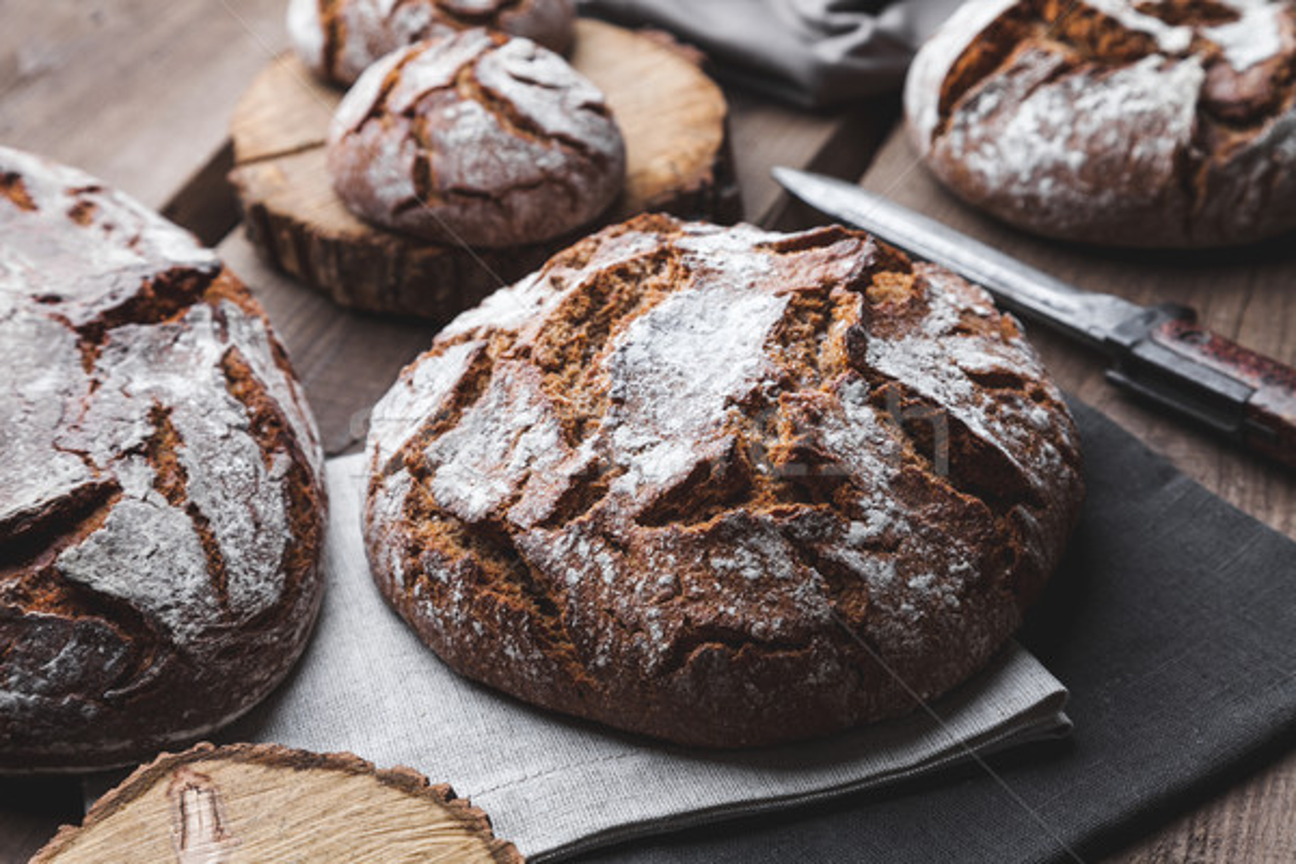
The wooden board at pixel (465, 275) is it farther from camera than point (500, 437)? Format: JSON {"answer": true}
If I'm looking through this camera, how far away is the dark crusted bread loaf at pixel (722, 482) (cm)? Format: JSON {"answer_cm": 54.3}
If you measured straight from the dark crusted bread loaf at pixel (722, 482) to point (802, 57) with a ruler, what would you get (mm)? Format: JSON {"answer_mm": 353}
